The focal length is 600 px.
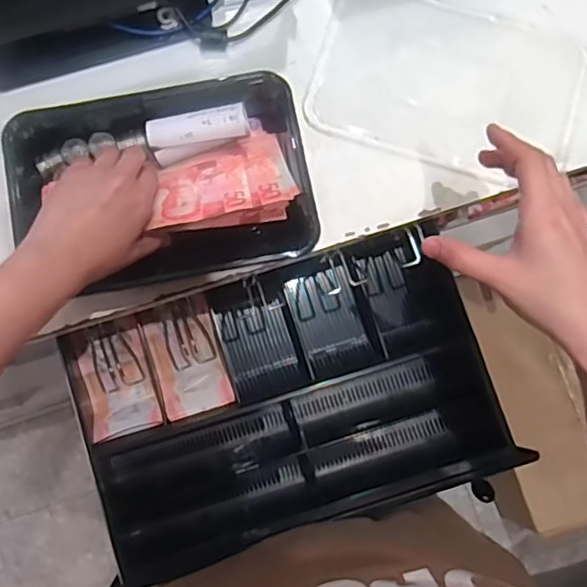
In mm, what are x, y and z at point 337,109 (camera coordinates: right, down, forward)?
(36, -163, 532)

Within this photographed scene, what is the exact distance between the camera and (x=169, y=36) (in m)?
0.52

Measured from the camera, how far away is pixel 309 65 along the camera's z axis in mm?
532

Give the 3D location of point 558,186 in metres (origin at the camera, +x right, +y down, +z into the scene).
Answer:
(0.166, -0.069, 0.401)

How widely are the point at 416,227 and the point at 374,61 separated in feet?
0.52

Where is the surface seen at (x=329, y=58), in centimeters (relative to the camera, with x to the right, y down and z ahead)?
(2.9, -21.1, 53.6)

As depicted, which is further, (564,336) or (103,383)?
(103,383)

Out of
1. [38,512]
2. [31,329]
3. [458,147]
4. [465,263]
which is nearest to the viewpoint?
[31,329]

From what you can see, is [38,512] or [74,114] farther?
[38,512]

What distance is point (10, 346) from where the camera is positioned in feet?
1.10

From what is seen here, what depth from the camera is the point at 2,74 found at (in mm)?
500

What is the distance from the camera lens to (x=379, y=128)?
53.5cm

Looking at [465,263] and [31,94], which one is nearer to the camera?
[465,263]

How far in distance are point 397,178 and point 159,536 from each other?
38.2 cm

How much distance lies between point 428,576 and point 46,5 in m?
0.54

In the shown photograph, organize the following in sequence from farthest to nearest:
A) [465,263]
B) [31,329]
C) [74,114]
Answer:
[74,114] > [465,263] > [31,329]

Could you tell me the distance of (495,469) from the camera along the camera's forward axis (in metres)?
0.56

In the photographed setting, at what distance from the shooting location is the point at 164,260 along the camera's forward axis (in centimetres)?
51.7

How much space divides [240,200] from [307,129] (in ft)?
0.37

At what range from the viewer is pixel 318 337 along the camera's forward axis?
60.7 centimetres

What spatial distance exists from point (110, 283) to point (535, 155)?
324 millimetres

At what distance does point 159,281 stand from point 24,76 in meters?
0.22

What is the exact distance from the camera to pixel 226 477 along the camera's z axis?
565mm
